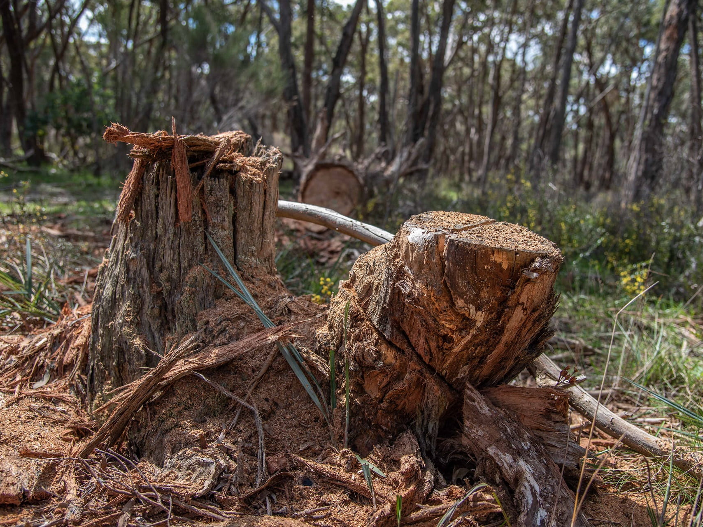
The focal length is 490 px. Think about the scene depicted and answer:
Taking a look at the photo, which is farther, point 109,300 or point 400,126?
point 400,126

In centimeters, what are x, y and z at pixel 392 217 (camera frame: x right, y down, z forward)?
(48, -54, 577)

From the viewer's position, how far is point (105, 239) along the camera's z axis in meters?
5.03

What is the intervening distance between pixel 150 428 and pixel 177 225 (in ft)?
2.70

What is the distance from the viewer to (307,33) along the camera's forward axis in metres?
9.77

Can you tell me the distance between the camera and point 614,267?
5.07 m

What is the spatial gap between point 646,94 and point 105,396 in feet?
27.8

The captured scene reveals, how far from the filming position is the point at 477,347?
5.49 ft

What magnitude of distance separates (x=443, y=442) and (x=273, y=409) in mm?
672

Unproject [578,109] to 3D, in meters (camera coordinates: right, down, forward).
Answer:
(8.01, -5.44, 17.02)

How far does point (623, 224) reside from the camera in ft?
19.2

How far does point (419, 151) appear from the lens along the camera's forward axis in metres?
7.76

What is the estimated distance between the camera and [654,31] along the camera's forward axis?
1521cm

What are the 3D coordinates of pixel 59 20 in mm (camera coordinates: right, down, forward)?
(-9233, -7686, 15712)

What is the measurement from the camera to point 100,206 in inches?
258

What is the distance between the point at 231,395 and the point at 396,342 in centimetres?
66

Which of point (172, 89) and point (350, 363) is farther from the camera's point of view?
point (172, 89)

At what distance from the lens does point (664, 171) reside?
615 cm

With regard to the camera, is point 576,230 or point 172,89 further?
point 172,89

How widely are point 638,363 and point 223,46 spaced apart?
8.14 metres

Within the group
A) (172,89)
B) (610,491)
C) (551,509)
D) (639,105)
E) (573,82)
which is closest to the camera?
(551,509)

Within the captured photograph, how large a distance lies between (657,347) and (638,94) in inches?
854

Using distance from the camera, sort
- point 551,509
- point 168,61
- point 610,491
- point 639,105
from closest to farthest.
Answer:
point 551,509 → point 610,491 → point 168,61 → point 639,105
